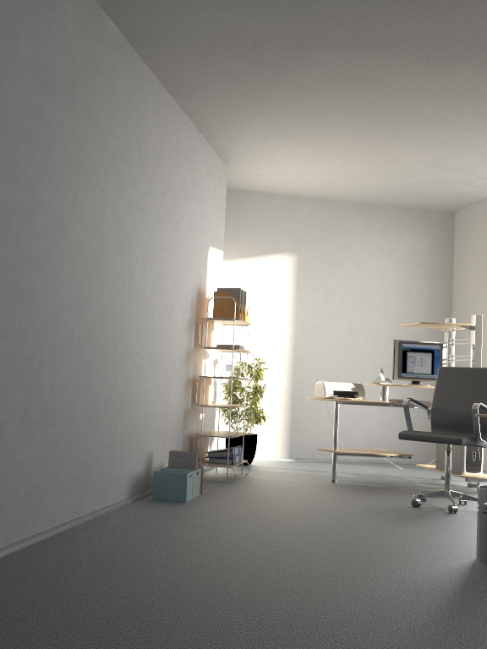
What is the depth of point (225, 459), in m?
6.567
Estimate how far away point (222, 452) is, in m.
6.560
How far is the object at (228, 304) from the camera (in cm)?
665.5
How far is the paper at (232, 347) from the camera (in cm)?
678.0
